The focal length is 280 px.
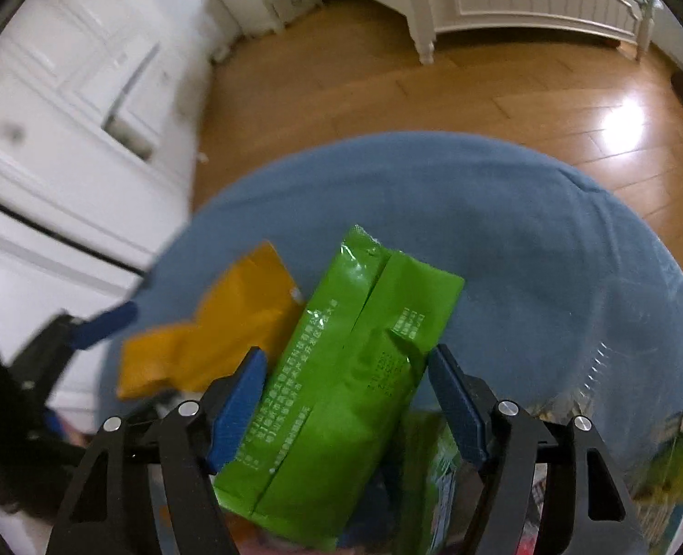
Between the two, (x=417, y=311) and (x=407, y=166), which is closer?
(x=417, y=311)

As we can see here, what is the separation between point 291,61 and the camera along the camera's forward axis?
125.4 centimetres

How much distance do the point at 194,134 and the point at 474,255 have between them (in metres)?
1.523

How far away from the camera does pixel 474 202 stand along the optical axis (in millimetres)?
149

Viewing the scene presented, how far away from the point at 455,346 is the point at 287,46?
1.991m

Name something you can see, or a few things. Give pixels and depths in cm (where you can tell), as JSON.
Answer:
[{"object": "green packet", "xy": [338, 376], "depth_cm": 11.5}, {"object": "yellow packet", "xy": [205, 335]}]

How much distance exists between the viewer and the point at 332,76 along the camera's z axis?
108.9 cm

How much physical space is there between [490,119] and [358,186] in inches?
37.39

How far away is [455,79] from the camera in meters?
0.886

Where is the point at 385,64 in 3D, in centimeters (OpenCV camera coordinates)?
(19.5, -97.1, 101.8)

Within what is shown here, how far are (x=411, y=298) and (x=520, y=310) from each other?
0.064m

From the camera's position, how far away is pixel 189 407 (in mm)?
70

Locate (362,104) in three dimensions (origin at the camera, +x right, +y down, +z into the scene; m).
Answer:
(0.079, -0.679, 0.967)

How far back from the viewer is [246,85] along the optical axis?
4.284ft

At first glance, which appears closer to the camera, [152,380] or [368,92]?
[152,380]

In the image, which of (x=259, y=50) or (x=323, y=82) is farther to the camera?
(x=259, y=50)

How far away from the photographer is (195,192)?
1.101m

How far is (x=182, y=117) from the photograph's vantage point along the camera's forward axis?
1099mm
